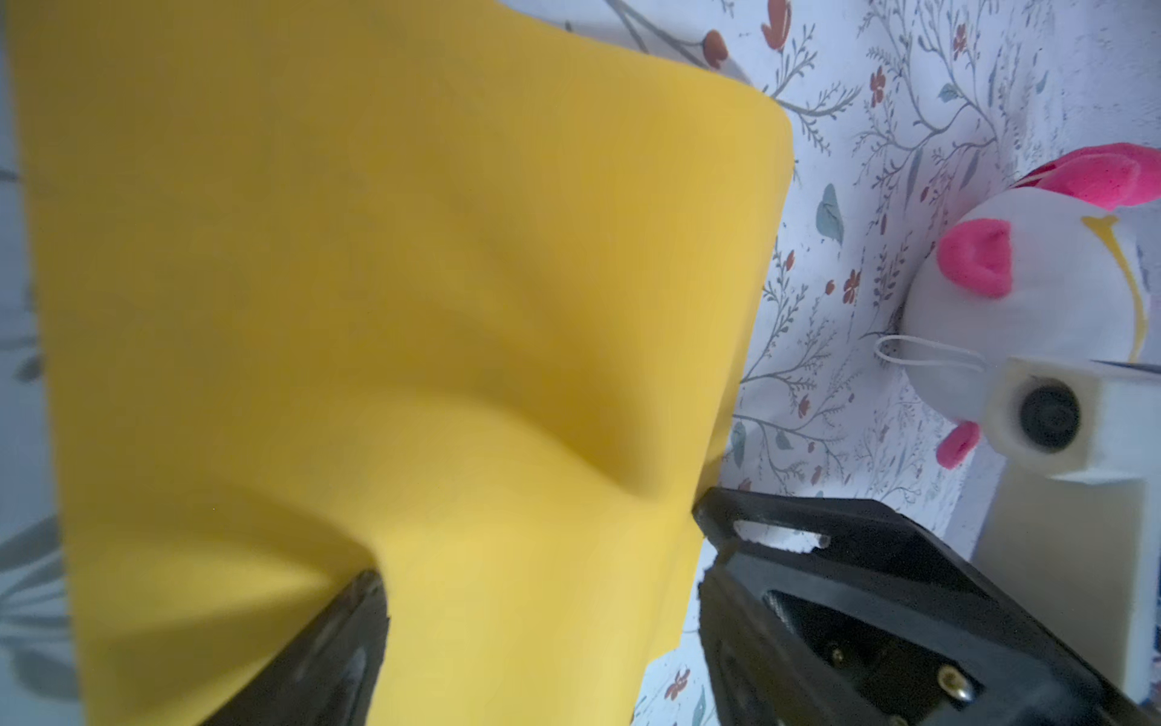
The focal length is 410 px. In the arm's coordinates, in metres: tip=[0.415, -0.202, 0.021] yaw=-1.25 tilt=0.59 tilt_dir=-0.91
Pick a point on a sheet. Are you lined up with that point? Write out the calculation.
Sheet: pixel (377, 283)
Spot straight below the gripper: (499, 536)
Gap right in the picture: about -0.024 m
Gap up in the picture: about 0.066 m
Picture right, in the arm's axes = (cos(yaw), sin(yaw)) = (cos(-1.25), sin(-1.25)) = (0.315, -0.949)
Picture up, in the arm's axes = (-sin(yaw), cos(yaw)) = (0.949, 0.315)
Move = gap right * picture right + gap up * picture up = -0.024 * (0.315, -0.949) + 0.066 * (0.949, 0.315) = (0.055, 0.044) m
Target = tip + move = (0.415, -0.202) + (0.055, 0.044) = (0.470, -0.158) m
Length of the move = sqrt(0.055^2 + 0.044^2) = 0.070 m
Lined up (within 0.02 m)? 0.070 >= 0.02, so no
